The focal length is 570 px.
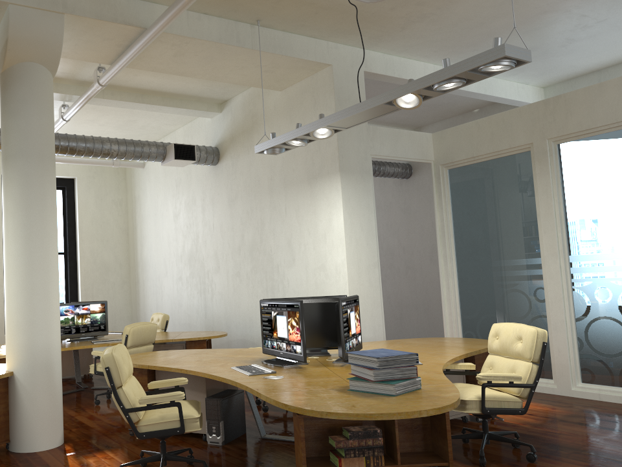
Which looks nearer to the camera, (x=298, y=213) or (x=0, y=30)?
(x=0, y=30)

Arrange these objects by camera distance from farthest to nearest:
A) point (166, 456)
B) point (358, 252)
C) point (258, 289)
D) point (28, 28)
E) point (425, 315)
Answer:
point (425, 315) → point (258, 289) → point (358, 252) → point (28, 28) → point (166, 456)

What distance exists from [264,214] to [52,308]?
3.94 metres

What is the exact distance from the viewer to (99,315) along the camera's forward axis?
26.5 feet

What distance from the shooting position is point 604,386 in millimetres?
6899

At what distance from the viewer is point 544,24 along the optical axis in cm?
776

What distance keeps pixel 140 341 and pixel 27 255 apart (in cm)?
232

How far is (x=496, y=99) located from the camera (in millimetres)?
9779

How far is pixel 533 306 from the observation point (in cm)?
751

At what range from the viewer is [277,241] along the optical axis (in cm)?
828

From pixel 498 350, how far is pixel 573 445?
95 centimetres

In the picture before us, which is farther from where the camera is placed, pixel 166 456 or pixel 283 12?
pixel 283 12

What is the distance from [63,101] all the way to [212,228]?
319 centimetres

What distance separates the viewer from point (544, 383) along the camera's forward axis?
7345 millimetres

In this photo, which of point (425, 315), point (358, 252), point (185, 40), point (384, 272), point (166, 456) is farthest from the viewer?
point (384, 272)

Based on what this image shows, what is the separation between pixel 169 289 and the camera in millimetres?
10949

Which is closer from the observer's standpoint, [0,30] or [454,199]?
[0,30]

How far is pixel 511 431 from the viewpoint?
16.6 feet

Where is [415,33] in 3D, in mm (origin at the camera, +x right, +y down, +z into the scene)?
(1259, -2485, 7524)

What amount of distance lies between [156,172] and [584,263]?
7.67 metres

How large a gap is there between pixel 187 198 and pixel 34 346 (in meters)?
5.66

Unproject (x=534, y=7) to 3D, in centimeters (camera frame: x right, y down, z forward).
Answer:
(251, -259, 721)

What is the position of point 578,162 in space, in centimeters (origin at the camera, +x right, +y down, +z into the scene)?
(294, -79, 713)
